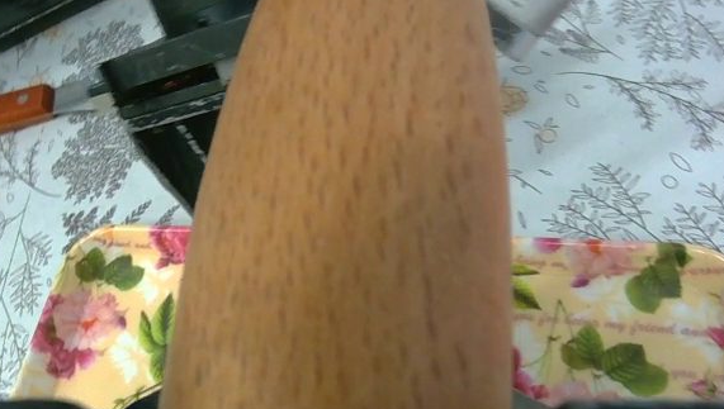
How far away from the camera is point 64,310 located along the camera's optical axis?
0.253 m

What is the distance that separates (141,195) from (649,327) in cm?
25.0

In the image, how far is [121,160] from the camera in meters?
0.310

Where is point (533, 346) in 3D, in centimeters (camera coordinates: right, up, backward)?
(6.6, -5.6, -21.3)

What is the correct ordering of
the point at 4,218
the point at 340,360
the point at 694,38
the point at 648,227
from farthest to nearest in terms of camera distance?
the point at 4,218 > the point at 694,38 > the point at 648,227 > the point at 340,360

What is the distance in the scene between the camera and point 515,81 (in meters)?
0.283

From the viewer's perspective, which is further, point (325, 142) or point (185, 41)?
point (185, 41)

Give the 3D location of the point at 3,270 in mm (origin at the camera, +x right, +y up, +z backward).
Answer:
(-195, -36, -287)

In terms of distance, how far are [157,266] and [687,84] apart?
0.267 m

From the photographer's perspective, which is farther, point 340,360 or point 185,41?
point 185,41

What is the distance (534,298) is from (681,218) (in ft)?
0.233

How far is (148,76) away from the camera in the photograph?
18.1cm

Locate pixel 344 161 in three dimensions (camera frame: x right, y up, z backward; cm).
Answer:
(-0.2, 0.4, -5.0)

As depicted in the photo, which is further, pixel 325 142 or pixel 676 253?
pixel 676 253

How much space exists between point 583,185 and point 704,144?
0.179ft

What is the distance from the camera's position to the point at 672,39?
0.277 meters

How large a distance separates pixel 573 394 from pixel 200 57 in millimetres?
177

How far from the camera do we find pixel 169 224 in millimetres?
281

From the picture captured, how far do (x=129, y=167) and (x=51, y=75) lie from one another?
11.4 centimetres

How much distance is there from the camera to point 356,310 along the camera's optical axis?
4.6 centimetres

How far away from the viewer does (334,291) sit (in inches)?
1.82

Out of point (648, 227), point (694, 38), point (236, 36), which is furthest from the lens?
point (694, 38)

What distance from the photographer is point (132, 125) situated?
202mm
